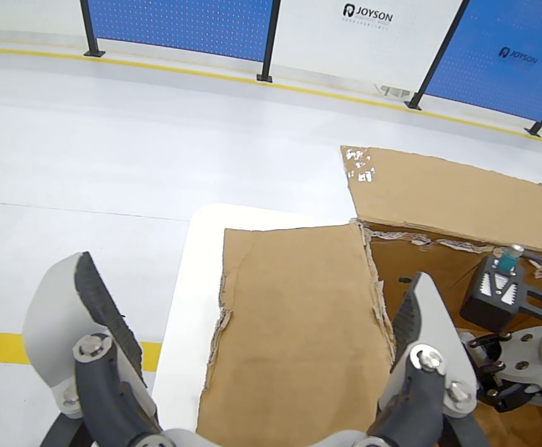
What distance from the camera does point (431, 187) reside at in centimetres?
34.1

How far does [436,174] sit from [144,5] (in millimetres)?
2762

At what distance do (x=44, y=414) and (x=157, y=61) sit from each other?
103.08 inches

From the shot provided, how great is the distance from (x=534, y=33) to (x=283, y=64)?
2.10 m

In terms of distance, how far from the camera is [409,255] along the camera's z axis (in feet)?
1.07

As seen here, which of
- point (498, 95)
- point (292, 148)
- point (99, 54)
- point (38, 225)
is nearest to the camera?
point (38, 225)

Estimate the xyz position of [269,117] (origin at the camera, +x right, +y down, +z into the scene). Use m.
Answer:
(-0.010, -0.752, 2.245)

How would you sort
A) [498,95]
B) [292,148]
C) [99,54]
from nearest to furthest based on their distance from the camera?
[292,148] → [99,54] → [498,95]

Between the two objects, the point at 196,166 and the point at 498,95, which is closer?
the point at 196,166

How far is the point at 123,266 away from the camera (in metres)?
1.11

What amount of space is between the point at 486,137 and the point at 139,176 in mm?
3078

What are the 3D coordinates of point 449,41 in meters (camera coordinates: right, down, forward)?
(1.467, -1.497, 2.606)

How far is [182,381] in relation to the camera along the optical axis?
0.29m

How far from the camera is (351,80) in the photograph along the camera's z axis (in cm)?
279.8

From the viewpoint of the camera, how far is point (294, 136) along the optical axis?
6.951ft

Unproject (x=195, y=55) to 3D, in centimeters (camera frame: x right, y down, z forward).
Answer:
(-62.5, -137.6, 258.1)

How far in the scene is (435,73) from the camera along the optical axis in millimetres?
2777

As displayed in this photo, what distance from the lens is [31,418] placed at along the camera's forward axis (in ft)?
2.37

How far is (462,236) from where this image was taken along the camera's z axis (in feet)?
0.99

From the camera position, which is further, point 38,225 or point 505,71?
point 505,71

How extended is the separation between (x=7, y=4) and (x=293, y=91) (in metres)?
2.28

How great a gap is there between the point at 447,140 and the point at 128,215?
259.6cm

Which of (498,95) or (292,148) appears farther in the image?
(498,95)
